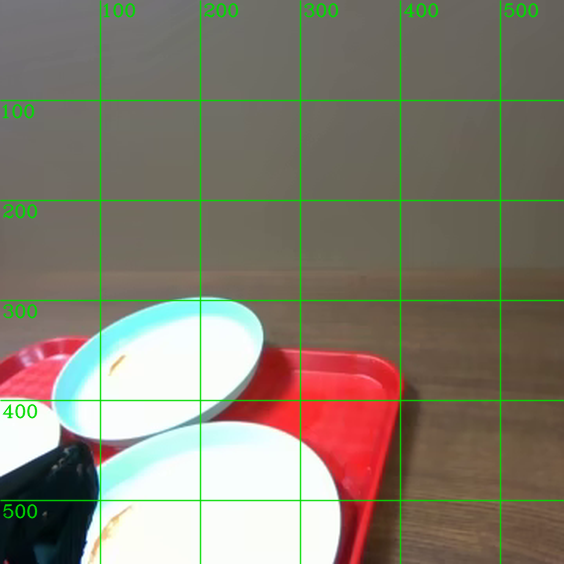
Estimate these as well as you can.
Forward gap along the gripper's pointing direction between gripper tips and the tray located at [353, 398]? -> 25.5 centimeters.
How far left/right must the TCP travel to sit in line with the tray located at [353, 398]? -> Right: 0.9 centimeters.
